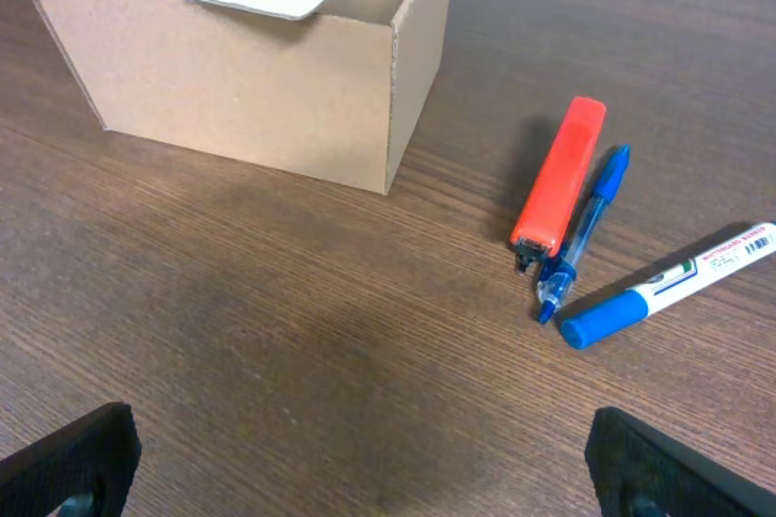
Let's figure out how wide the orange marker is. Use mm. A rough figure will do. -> Around 21 millimeters across.
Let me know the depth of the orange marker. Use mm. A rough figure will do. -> About 221 millimeters.
